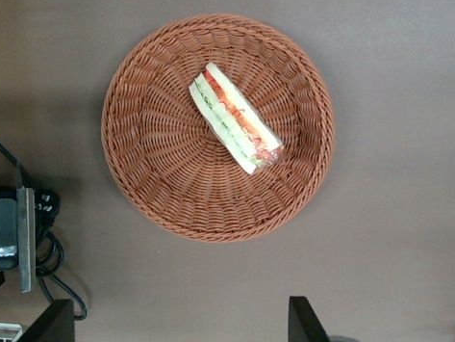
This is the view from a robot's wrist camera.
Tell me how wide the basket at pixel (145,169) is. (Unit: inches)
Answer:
11.5 inches
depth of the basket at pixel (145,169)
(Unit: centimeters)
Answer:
52.0 centimeters
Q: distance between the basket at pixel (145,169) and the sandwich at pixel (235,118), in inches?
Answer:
6.7 inches
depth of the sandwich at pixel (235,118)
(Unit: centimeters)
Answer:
42.3 centimeters
